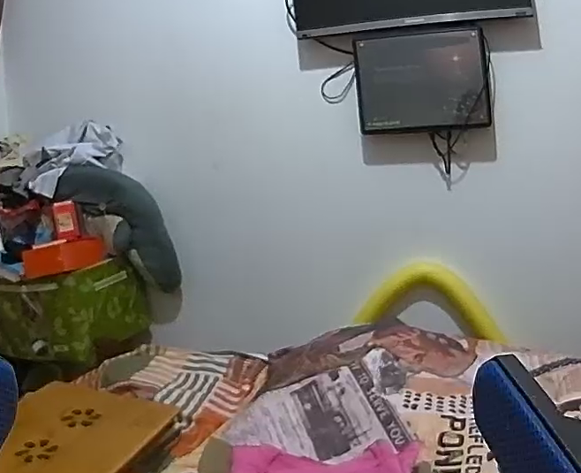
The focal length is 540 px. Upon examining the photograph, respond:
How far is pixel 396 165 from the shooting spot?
1.676 metres

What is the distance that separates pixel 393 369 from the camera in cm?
90.2

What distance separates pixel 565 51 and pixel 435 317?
3.045 feet

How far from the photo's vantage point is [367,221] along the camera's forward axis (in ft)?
5.697

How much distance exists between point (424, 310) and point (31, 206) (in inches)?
56.37

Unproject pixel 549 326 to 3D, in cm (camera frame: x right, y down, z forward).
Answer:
(84.0, 29.4, 160.4)

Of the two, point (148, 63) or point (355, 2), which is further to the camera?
point (148, 63)

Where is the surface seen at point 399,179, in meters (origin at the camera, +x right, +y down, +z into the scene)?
(0.343, -0.177, 1.679)

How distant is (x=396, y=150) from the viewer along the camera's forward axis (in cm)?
166.5

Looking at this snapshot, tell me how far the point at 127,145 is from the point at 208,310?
0.693 m

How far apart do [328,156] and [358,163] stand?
0.331 feet

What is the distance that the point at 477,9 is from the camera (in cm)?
143.2

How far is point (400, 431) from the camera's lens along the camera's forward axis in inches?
30.74

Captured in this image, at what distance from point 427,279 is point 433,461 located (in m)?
1.000

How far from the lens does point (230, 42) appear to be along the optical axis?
5.819 feet

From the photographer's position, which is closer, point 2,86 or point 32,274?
point 32,274

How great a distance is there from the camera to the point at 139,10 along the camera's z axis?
186.0cm

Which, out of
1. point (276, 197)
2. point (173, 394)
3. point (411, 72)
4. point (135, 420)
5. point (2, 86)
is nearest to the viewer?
point (135, 420)

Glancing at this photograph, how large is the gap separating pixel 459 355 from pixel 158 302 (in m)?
1.366

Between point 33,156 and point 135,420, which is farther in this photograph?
point 33,156

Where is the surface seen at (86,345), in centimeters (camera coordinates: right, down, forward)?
(-65.1, 35.7, 164.8)

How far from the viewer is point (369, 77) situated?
1574 mm

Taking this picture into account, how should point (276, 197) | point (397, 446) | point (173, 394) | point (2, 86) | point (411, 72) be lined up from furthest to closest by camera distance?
point (2, 86), point (276, 197), point (411, 72), point (173, 394), point (397, 446)
